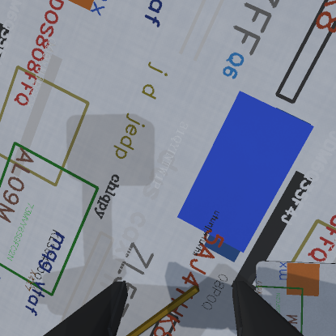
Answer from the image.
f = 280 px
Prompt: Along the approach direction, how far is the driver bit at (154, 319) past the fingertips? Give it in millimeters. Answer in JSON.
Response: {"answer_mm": 10}

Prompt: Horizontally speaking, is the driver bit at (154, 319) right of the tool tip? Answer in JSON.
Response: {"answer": false}

